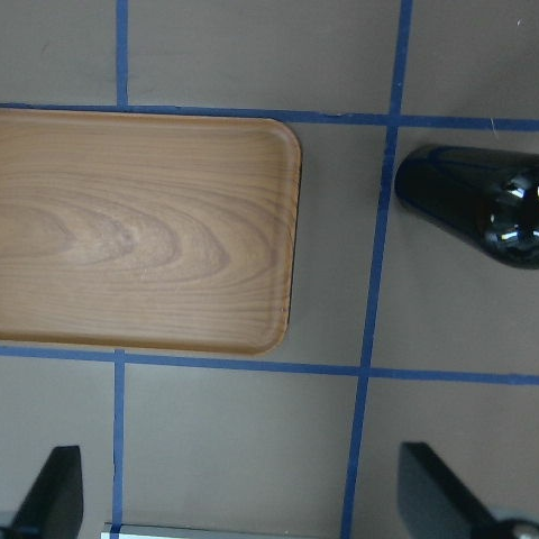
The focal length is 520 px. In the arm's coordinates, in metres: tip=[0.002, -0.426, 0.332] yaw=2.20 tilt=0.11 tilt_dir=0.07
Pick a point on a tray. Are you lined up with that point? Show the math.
Tray: pixel (139, 230)
Spot straight below the gripper: (230, 260)
Error right in the picture ≈ -0.085 m
Error up in the picture ≈ 0.029 m
Picture right, in the arm's axes = (cos(yaw), sin(yaw)) = (cos(2.20), sin(2.20)) = (-0.589, 0.808)
Picture up, in the arm's axes = (-sin(yaw), cos(yaw)) = (-0.808, -0.589)
Move = error right × picture right + error up × picture up = -0.085 × (-0.589, 0.808) + 0.029 × (-0.808, -0.589) = (0.027, -0.086) m
New position = tip + move = (0.002, -0.426) + (0.027, -0.086) = (0.029, -0.512) m
Length of the move = √(0.027² + (-0.086)²) = 0.090 m
Lined up (within 0.02 m)? 0.090 ≥ 0.02, so no
